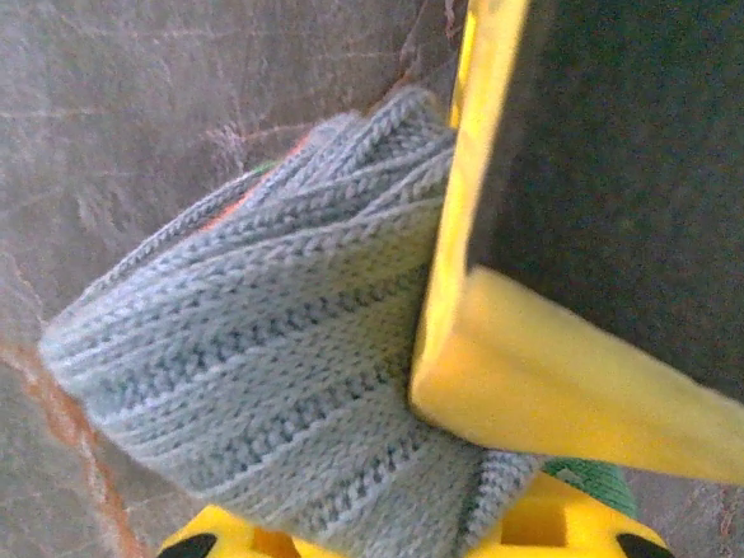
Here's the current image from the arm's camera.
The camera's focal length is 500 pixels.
Should the hand be moved left or right to match up with the sock @ (238, 352)?
left
Along the gripper frame's vertical axis, how far is the sock @ (238, 352) from where the gripper points, in inches? Roughly is fine. Write numbers in words.
up by two inches
